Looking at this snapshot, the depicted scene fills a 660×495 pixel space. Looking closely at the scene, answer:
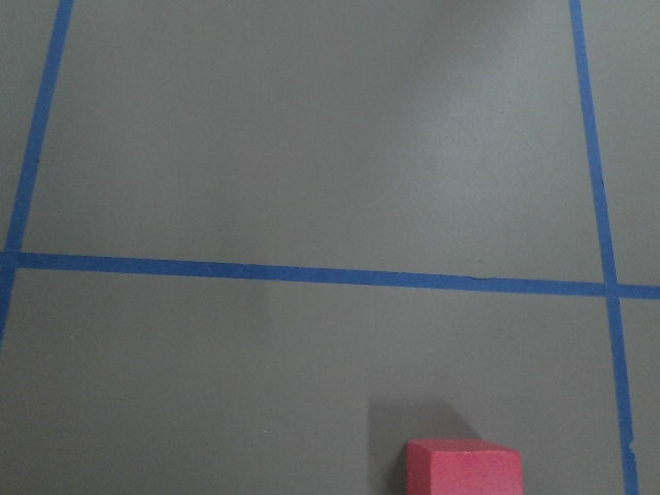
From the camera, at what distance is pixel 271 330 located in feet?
1.008

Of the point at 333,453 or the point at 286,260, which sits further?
the point at 286,260

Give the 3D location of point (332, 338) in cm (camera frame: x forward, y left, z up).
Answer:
(31.0, -0.2, -5.8)

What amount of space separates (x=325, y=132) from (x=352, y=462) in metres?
0.221

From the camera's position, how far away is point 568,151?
0.360m

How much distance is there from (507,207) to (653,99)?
0.533 ft

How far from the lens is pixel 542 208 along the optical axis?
347 mm

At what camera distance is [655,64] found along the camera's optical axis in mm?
389

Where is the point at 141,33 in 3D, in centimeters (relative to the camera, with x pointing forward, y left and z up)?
(34.6, 13.6, 15.6)

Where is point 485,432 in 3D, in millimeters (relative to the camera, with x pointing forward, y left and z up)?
(307, -100, -117)

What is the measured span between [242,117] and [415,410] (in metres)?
0.231

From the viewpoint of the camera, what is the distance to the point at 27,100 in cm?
32.5

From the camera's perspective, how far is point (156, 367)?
11.61 inches

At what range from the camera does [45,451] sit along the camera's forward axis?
0.912 feet

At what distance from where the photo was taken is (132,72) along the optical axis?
338 millimetres

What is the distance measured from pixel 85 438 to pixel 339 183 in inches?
8.88

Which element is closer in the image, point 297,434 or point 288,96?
point 297,434

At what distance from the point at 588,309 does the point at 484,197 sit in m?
0.106

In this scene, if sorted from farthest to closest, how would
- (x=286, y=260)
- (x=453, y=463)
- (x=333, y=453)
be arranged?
(x=286, y=260) → (x=333, y=453) → (x=453, y=463)

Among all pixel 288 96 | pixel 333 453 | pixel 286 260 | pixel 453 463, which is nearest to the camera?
pixel 453 463

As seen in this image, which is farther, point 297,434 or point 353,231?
point 353,231

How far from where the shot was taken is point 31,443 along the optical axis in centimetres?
27.8

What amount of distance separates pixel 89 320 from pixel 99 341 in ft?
0.050
